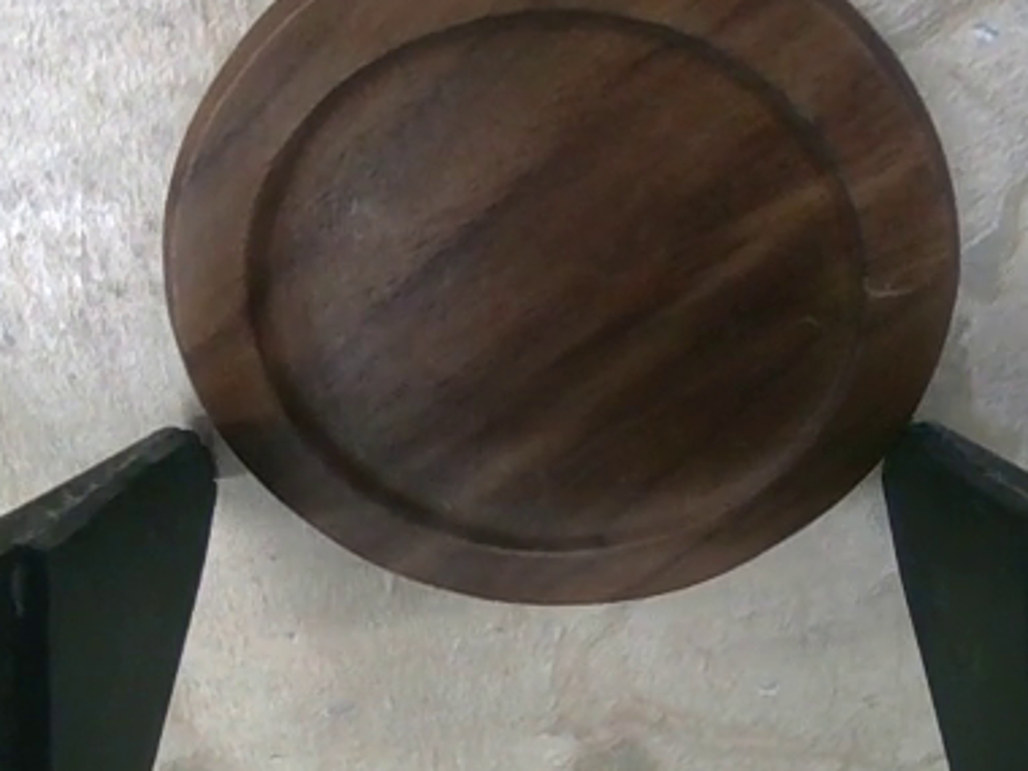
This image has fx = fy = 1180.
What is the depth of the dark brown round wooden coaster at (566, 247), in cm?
13.1
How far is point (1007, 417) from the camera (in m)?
0.15
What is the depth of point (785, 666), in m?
0.17
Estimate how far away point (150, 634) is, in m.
0.13
